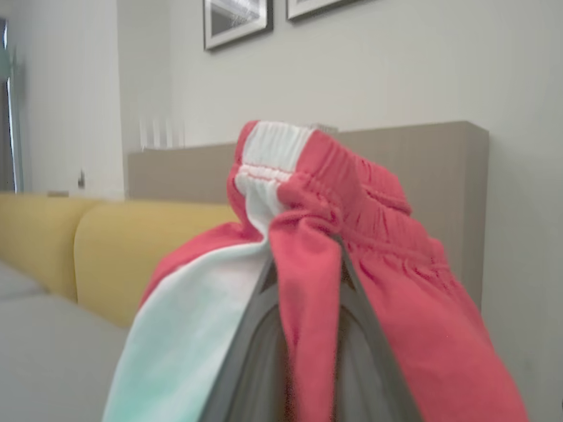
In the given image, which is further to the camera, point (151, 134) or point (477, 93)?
point (151, 134)

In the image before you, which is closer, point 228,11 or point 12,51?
point 228,11

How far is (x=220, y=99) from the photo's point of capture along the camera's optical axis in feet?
5.312

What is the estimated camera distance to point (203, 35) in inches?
63.54

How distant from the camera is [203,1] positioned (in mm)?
1589

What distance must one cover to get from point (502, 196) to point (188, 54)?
5.033 feet

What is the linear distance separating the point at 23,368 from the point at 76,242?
0.696 meters

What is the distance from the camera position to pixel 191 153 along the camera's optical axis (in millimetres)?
1384

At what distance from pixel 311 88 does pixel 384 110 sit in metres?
0.311

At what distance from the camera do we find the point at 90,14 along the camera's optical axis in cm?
183.2

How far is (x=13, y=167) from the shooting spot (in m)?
2.951

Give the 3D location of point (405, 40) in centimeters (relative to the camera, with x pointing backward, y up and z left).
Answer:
(-105.3, 53.1, -38.4)

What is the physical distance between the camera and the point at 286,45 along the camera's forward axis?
1353 millimetres

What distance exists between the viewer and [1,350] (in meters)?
0.831

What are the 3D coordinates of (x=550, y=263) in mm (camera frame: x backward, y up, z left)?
(-848, -136, -697)

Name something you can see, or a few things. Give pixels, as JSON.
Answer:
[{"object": "gathered elastic waistband", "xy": [342, 181]}]

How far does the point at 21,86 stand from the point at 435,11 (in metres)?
2.969

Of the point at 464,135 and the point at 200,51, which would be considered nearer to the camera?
the point at 464,135
